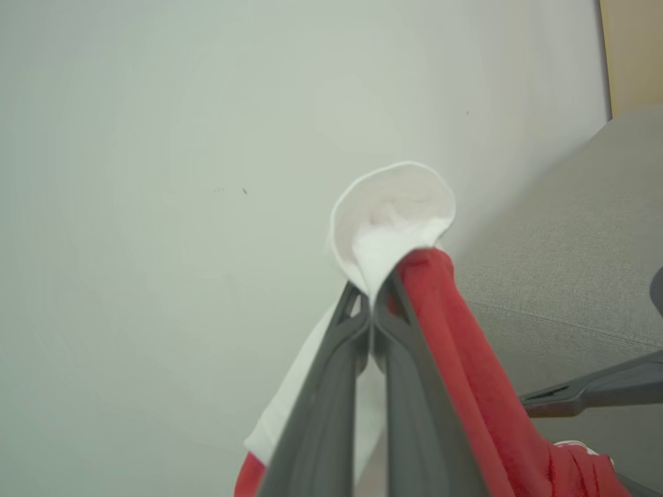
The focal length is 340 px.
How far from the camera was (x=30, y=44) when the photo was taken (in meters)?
0.38

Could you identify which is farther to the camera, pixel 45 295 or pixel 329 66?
pixel 329 66

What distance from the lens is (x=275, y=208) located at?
1.801 feet

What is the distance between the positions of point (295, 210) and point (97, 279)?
28.4 centimetres

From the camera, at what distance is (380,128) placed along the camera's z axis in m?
0.64

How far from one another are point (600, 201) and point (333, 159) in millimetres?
480

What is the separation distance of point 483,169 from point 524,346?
1.689ft

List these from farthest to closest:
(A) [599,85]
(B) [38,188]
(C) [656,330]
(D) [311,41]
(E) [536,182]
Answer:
(A) [599,85] → (E) [536,182] → (D) [311,41] → (B) [38,188] → (C) [656,330]

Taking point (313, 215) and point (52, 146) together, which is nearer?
point (52, 146)

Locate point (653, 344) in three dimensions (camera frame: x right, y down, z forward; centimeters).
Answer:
(35.2, 10.4, 31.3)

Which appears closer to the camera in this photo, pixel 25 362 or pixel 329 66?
pixel 25 362

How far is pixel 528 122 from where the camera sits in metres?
0.89

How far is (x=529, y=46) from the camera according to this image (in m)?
0.86

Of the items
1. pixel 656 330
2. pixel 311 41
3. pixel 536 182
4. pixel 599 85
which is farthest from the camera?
pixel 599 85

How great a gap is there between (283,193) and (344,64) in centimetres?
24.8

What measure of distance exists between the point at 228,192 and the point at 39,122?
0.710ft

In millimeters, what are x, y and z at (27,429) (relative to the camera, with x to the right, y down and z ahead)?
(-365, 218, 408)

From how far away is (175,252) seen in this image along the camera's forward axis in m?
0.48

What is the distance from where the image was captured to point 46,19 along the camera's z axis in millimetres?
383

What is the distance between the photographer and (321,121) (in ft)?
1.88

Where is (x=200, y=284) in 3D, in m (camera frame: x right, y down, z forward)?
(-0.186, 0.052, 0.501)

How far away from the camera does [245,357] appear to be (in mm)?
543

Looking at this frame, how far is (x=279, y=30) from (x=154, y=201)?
312mm
